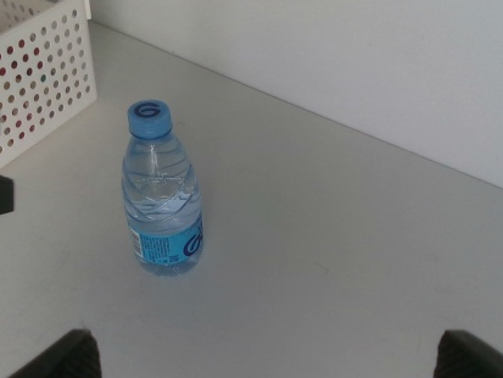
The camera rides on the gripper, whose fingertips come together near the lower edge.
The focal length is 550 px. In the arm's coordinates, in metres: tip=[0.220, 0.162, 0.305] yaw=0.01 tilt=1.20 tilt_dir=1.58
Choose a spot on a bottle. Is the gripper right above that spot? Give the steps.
Bottle: at (161, 193)
Where the gripper would land: below the picture
Error right in the picture ≈ -0.070 m
Error up in the picture ≈ 0.278 m
Picture right, in the arm's axes = (cos(yaw), sin(yaw)) = (cos(0.01), sin(0.01)) = (1.000, 0.010)
Picture up, in the arm's axes = (-sin(yaw), cos(yaw)) = (-0.010, 1.000)
Move = error right · picture right + error up · picture up = -0.070 · (1.000, 0.010) + 0.278 · (-0.010, 1.000) = (-0.073, 0.277) m
Goal = tip + move = (0.220, 0.162) + (-0.073, 0.277) = (0.147, 0.439) m
Length of the move = √((-0.073)² + 0.277²) = 0.286 m
Lined up (within 0.02 m)? 0.286 ≥ 0.02, so no
